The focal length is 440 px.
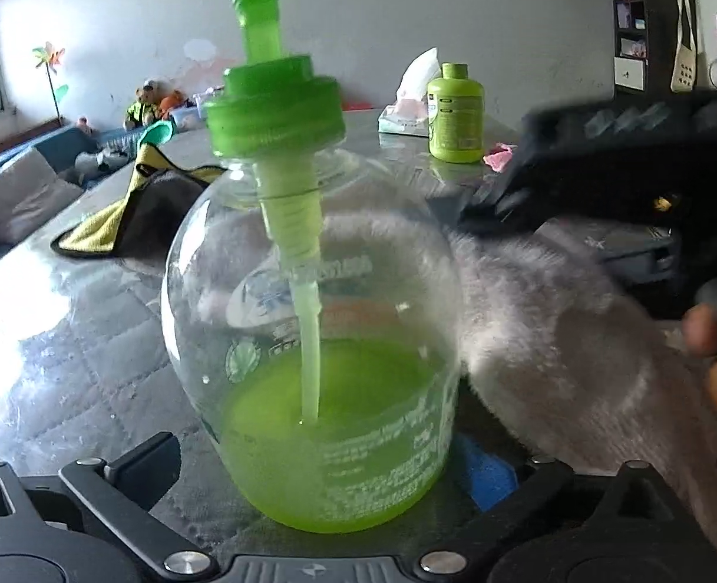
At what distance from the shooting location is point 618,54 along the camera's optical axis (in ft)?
6.337

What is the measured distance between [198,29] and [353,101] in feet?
3.355

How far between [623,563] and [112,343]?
0.261 metres

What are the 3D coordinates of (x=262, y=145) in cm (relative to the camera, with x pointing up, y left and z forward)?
(3.0, 1.9, 8.5)

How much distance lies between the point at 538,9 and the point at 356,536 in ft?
8.755

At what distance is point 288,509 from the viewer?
4.55 inches

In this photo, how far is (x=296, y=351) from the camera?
9.6cm

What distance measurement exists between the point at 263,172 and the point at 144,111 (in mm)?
2733

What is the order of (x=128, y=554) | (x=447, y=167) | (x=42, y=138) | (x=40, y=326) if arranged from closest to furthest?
1. (x=128, y=554)
2. (x=40, y=326)
3. (x=447, y=167)
4. (x=42, y=138)

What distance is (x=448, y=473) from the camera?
0.479 ft

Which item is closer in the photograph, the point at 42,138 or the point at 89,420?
the point at 89,420

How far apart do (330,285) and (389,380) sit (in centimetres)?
2.6

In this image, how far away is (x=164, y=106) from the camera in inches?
89.94

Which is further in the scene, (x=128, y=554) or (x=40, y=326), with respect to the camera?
(x=40, y=326)

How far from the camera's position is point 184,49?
2.166 m

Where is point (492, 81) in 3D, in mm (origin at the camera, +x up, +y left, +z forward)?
(1194, -776, 2204)

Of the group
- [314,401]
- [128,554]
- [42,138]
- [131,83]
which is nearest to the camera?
[128,554]

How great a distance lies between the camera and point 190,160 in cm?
64.5

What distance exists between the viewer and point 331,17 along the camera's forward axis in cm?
207.7

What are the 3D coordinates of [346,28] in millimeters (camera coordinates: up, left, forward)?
(1457, 31, 2108)

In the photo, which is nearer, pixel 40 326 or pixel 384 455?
pixel 384 455

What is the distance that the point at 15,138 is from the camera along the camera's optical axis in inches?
76.62

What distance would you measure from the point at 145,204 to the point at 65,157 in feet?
7.689
